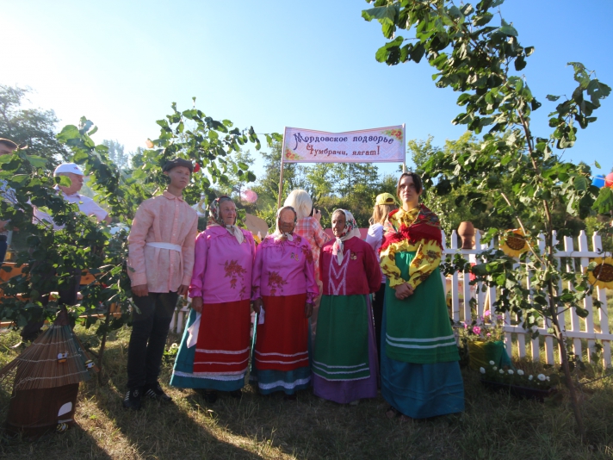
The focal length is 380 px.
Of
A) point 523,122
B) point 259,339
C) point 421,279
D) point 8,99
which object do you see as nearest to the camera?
point 523,122

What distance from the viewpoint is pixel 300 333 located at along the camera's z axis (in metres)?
3.21

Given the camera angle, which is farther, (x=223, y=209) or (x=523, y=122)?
(x=223, y=209)

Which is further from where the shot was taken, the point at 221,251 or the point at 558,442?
the point at 221,251

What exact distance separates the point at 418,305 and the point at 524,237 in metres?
0.83

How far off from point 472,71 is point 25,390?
3250 mm

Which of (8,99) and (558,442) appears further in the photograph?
(8,99)

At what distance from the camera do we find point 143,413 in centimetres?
274

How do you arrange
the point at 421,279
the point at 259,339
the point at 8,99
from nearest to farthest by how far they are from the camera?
the point at 421,279
the point at 259,339
the point at 8,99

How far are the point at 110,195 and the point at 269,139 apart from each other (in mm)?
1424

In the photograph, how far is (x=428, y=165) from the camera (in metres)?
2.60

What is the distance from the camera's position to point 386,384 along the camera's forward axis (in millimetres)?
2859

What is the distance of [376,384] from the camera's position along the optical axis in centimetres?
319

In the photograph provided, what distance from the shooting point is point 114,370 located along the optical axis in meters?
3.62

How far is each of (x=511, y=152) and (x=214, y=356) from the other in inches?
101

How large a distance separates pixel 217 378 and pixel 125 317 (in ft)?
2.85

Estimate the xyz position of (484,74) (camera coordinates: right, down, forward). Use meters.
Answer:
(1.00, -0.87, 2.11)

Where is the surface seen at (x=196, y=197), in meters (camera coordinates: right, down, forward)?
(-1.04, -0.30, 3.62)

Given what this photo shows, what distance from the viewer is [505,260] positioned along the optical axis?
230 cm

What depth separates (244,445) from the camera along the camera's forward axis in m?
2.39

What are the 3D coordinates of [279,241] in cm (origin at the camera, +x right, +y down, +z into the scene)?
(-23, 10, 325)

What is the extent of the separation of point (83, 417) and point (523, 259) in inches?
127

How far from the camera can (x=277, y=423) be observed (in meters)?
2.71
